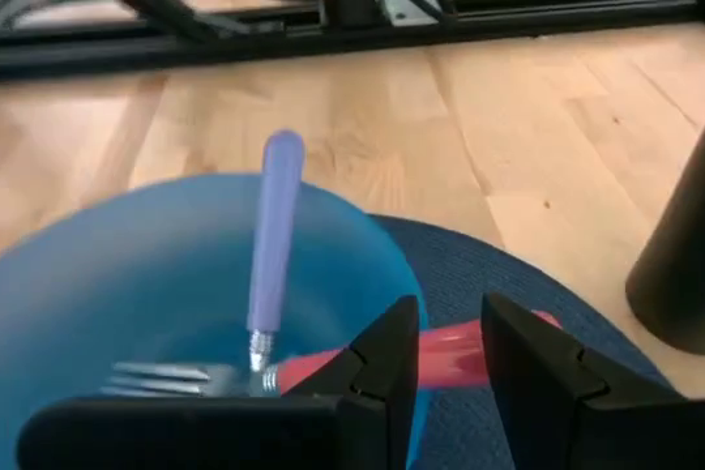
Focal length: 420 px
Would a camera move just long enough to touch the lavender handle at (272,248) be too short to touch the red-handled utensil at (448,355)? no
To focus on the red-handled utensil at (448,355) instead of the lavender handle at (272,248), should a photographer set the lens farther or nearer? nearer
If the red-handled utensil at (448,355) and the lavender handle at (272,248) are sorted by x with reverse=True, which ends up last, the red-handled utensil at (448,355) or the lavender handle at (272,248)? the lavender handle
A point one quarter of the way from the lavender handle at (272,248) toward the red-handled utensil at (448,355) lies on which side of the lavender handle at (272,248), right or left? right
